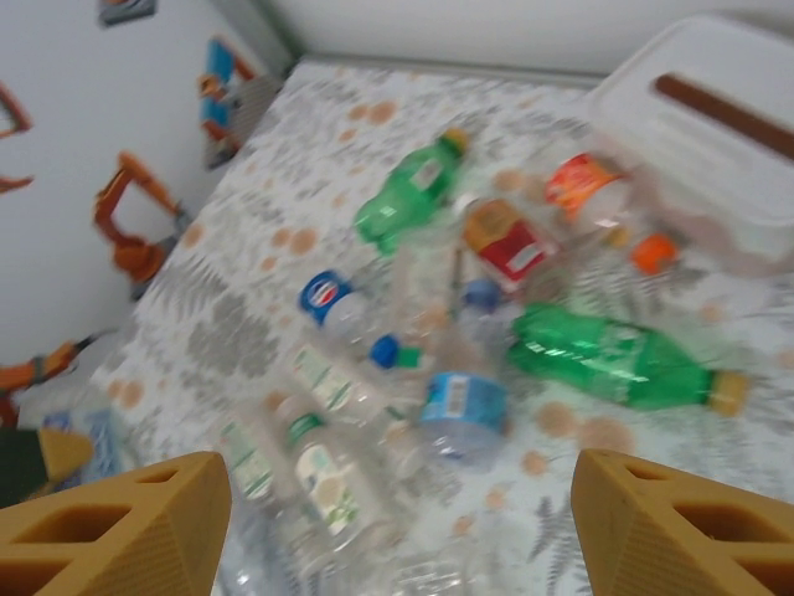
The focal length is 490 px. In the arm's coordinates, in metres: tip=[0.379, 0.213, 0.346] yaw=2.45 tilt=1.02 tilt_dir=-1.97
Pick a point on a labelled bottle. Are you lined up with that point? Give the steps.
Labelled bottle: at (622, 363)
Going straight down, the gripper lands at: (590, 534)
Gap right in the picture: about 0.046 m
Gap up in the picture: about 0.104 m
Picture right, in the arm's axes = (cos(yaw), sin(yaw)) = (cos(2.45), sin(2.45)) = (-0.770, 0.638)
Picture up, in the arm's axes = (-sin(yaw), cos(yaw)) = (-0.638, -0.770)
Move = gap right * picture right + gap up * picture up = 0.046 * (-0.770, 0.638) + 0.104 * (-0.638, -0.770) = (-0.102, -0.051) m
Target = tip + move = (0.379, 0.213) + (-0.102, -0.051) = (0.277, 0.162) m
Distance to move = sqrt((-0.102)^2 + (-0.051)^2) = 0.114 m
Lined up (within 0.02 m)? 0.114 >= 0.02, so no
